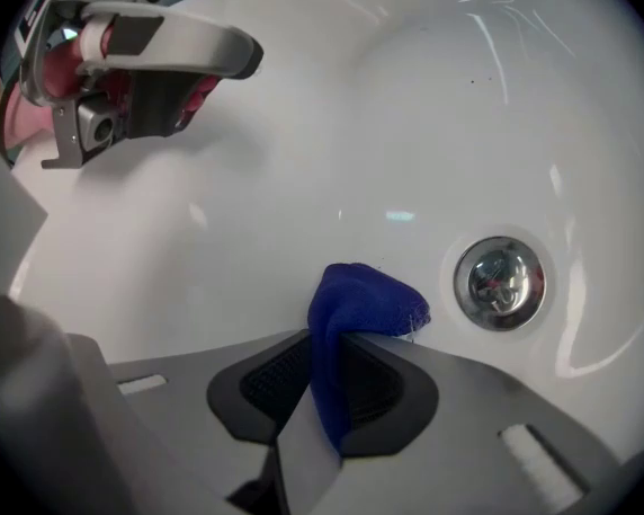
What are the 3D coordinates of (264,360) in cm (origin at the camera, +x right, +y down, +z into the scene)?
(-2.6, 4.6, 6.9)

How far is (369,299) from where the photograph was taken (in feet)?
0.36

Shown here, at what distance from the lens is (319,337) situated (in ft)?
0.35

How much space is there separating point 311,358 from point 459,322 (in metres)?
0.12

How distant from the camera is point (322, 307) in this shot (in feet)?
0.37

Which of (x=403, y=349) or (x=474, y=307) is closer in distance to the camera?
(x=403, y=349)

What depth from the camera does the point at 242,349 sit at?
0.07 meters

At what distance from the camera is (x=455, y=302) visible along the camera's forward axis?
113 mm

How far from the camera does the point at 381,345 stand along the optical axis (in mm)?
81

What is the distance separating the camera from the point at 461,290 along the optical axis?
0.367 ft

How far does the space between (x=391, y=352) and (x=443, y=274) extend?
0.293ft

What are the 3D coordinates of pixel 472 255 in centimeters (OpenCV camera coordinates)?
(12.1, -0.1, 11.0)

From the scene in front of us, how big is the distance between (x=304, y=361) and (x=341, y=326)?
0.107 feet

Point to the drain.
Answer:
(498,281)

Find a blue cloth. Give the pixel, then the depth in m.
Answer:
[352, 312], 0.106 m

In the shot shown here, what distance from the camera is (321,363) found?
10.4 cm

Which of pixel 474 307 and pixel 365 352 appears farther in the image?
pixel 474 307
